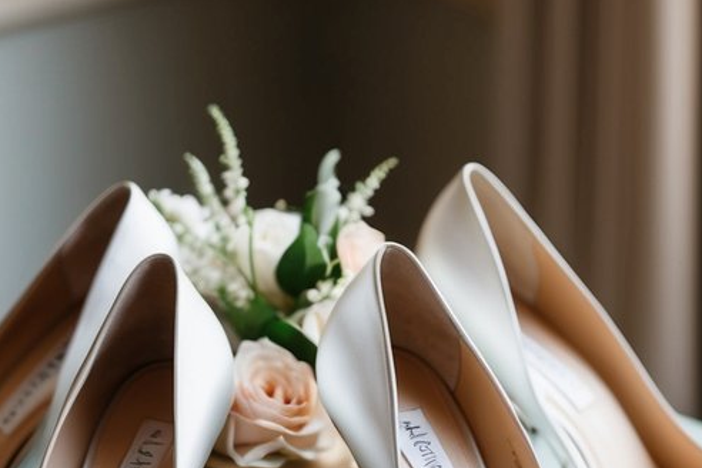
Q1. Guess how far the printed brand label inside shoe at (431,467) is from the lens.
1. 2.33 m 2. 1.17 m 3. 4.67 m
A1. 2

Q2. i need the depth for the bouquet of flowers at (273,290)
1. 3.47 m 2. 1.19 m 3. 2.03 m 4. 5.93 m
A2. 2

Q3. What is the depth separation between the point at (528,274) and the point at (619,39), the farther of the two?
1. 0.18 m 2. 0.28 m
A3. 2

Q4. Checking: how far is the point at (560,37) from my camera right now?
1. 1.58 m 2. 5.57 m 3. 2.97 m 4. 10.45 m
A4. 1

Q5. What's the depth to the point at (675,0)?
1. 1.48 m 2. 2.80 m
A5. 1

Q6. Quick check: how far is the printed brand label inside shoe at (431,467) from the bouquet of flowers at (273,290)?
1. 0.23 m 2. 0.11 m
A6. 2

